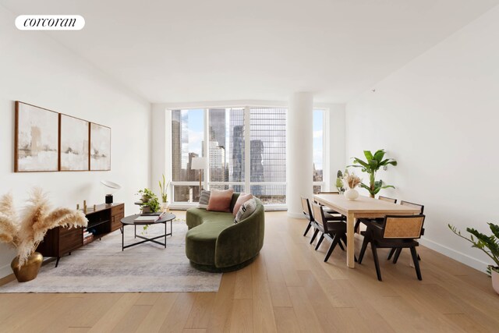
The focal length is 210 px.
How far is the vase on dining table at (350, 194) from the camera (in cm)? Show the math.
Opposite edges: (343, 194), (358, 194)
Actual span ≈ 26.3 cm
Span in the image = 358 − 343 = 15 px
Distance = focal length × actual span ÷ span in the image = 210 × 26.3 ÷ 15 = 368.2 cm
